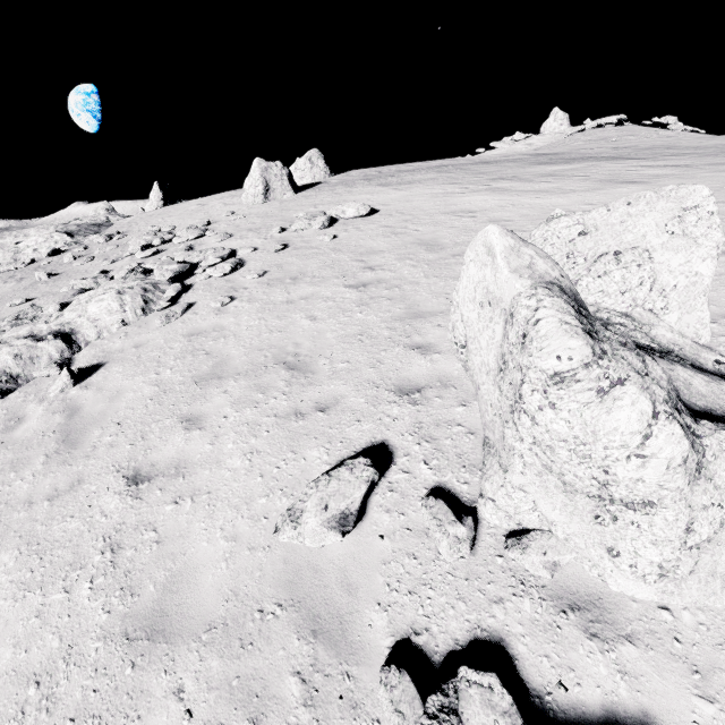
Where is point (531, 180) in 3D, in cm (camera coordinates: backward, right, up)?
(-1522, 711, 763)

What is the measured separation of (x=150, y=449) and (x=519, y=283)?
19.2ft

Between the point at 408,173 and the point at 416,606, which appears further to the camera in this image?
the point at 408,173

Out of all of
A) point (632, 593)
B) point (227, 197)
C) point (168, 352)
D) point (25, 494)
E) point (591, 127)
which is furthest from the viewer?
point (591, 127)

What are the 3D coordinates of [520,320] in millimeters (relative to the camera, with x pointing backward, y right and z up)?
(-3150, 1373, 369)

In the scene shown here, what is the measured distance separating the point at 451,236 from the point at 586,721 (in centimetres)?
1044

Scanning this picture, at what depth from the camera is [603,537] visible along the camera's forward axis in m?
3.12

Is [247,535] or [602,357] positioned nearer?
[602,357]

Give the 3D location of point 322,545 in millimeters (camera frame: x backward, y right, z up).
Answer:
(-3859, -428, -1948)

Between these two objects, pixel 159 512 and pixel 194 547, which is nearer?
pixel 194 547

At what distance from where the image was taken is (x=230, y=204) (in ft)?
78.2

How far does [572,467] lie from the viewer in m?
2.99

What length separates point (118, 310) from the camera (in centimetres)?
995

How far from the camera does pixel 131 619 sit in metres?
3.85

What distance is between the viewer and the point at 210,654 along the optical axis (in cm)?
346

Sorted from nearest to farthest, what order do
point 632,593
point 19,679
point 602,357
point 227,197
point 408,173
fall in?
point 602,357 → point 632,593 → point 19,679 → point 408,173 → point 227,197

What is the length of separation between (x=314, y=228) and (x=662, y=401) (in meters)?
13.7

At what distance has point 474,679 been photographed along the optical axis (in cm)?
283

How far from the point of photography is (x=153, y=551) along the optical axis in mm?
4414

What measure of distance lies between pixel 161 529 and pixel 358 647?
290cm

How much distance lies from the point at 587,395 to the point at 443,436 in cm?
239

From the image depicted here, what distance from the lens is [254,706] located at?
10.2 ft

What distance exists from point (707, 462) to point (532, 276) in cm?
202
